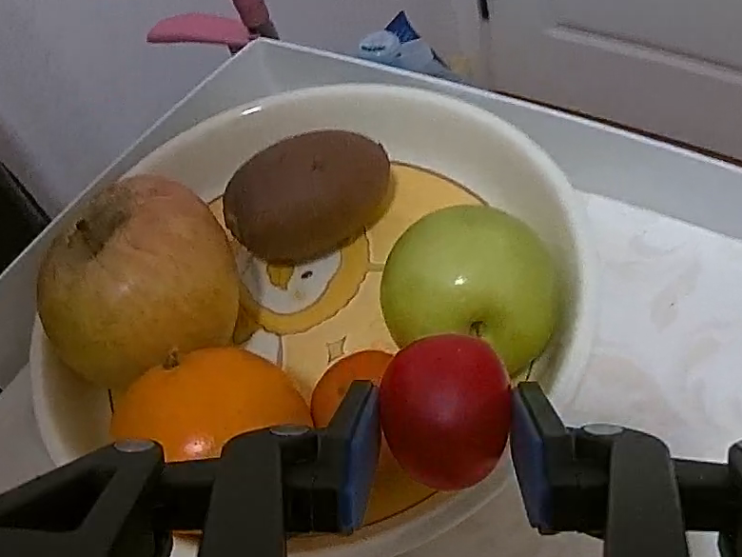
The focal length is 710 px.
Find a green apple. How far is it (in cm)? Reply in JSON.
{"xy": [475, 269], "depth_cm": 20.1}
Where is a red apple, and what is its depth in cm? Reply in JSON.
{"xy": [442, 399], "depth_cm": 12.8}
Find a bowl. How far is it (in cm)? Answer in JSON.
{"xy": [448, 149], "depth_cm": 28.3}
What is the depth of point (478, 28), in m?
1.40
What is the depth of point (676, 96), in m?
1.27
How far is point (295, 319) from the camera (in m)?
0.26
